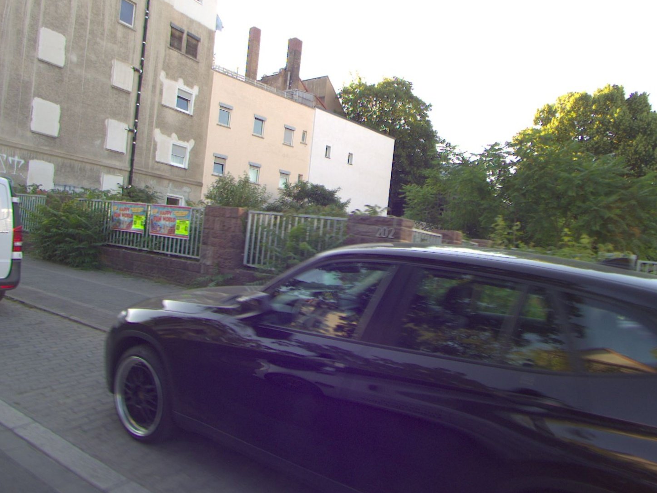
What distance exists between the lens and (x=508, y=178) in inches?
584

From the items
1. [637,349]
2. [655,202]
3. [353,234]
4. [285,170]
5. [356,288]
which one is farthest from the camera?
[285,170]

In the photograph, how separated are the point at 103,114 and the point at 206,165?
788cm

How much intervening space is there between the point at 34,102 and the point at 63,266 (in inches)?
667

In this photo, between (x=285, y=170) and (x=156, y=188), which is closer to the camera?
(x=156, y=188)

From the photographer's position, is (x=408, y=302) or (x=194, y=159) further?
(x=194, y=159)

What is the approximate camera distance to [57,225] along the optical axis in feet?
38.7

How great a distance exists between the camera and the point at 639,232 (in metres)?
12.5

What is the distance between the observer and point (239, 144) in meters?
35.0

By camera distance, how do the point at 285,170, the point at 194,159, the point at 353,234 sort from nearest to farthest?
the point at 353,234, the point at 194,159, the point at 285,170

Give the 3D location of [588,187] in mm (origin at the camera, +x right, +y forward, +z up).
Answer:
(7640, 13092, 1668)

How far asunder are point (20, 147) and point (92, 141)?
3811 millimetres

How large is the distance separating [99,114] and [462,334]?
2874cm

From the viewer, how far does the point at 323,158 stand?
40.8m

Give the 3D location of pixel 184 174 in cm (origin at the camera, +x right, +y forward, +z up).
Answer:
(-1015, 3183, 485)

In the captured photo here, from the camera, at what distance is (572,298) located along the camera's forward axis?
6.17ft

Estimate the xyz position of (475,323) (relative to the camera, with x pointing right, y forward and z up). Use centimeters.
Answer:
(109, 329, -55)

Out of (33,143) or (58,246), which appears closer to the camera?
(58,246)

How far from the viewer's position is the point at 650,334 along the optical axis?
175 cm

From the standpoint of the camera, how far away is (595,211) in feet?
41.4

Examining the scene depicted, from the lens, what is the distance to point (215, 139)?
1326 inches

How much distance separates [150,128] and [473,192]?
22.5 meters

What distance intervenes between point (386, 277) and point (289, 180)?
121 feet
